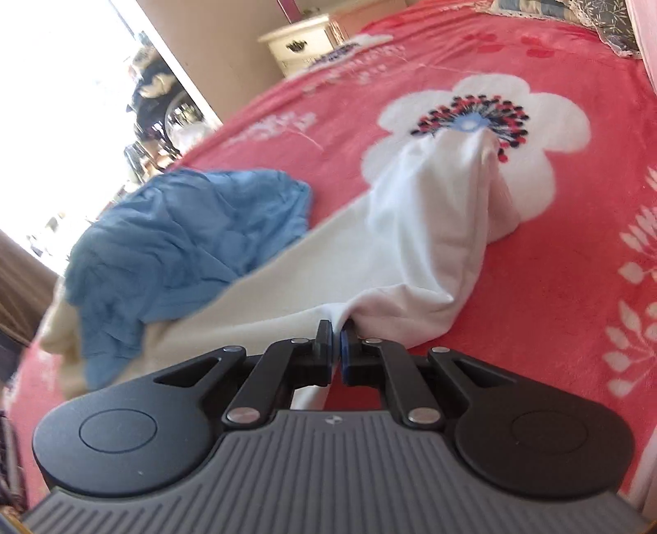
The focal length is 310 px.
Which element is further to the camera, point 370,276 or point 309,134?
point 309,134

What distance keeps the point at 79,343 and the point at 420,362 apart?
0.281 m

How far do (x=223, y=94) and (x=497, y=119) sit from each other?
4.226 feet

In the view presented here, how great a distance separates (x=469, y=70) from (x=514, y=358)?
384mm

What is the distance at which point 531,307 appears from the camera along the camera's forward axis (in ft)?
0.498

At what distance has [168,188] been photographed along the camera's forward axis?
0.275m

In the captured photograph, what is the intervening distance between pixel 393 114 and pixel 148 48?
1.671 m

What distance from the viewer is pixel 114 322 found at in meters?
0.202

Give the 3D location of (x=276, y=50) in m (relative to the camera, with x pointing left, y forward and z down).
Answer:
(0.235, 1.072, -0.888)

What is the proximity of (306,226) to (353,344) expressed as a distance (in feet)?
0.546

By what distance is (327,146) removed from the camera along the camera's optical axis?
13.52 inches

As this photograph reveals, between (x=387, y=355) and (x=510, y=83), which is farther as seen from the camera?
(x=510, y=83)

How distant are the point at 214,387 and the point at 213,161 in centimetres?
47.2

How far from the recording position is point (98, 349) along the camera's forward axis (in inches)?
7.86

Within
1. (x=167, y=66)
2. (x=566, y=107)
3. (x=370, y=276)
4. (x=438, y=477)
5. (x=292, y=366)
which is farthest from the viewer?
(x=167, y=66)

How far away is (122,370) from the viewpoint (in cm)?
20.3

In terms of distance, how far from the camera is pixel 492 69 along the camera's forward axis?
32.0 centimetres

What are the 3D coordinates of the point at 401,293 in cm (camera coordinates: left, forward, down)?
(-3.1, 13.6, 1.5)

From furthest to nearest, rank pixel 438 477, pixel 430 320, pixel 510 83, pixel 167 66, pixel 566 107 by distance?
pixel 167 66 > pixel 510 83 > pixel 566 107 > pixel 430 320 > pixel 438 477

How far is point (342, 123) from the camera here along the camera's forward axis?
0.365m

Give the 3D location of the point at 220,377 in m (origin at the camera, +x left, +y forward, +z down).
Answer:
(0.029, 0.071, 0.030)

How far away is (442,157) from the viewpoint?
148mm

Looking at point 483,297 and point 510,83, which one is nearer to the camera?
point 483,297
